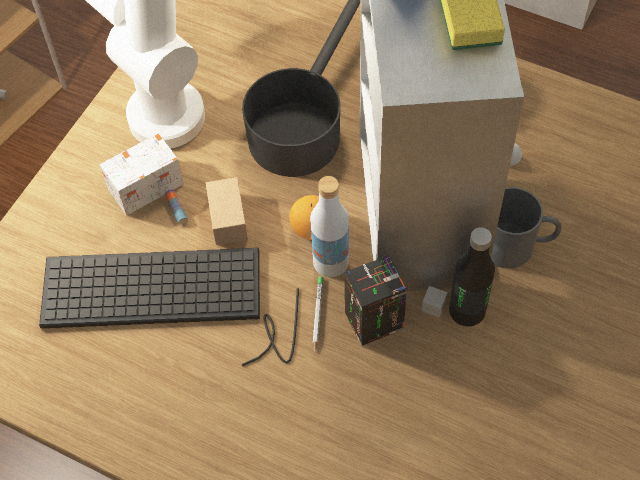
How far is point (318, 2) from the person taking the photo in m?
2.18

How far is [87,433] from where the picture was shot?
1.73m

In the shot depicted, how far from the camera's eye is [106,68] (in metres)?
3.13

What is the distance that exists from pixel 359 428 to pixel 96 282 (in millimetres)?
499

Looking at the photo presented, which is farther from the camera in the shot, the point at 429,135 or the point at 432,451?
the point at 432,451

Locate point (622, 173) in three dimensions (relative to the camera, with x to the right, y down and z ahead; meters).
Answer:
(0.528, -0.116, 1.956)

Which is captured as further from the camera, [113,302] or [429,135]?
[113,302]

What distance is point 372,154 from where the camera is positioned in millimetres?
1776

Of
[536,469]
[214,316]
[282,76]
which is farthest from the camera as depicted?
[282,76]

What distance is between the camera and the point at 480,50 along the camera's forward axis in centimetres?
146.5

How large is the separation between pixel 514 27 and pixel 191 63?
152.8 centimetres

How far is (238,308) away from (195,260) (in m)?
0.12

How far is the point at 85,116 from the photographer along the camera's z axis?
2.05 metres

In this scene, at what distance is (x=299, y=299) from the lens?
6.047ft

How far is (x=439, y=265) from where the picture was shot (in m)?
1.78

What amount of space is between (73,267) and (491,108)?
0.79 metres

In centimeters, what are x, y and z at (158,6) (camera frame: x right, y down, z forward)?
(-25.4, -36.7, 176.1)
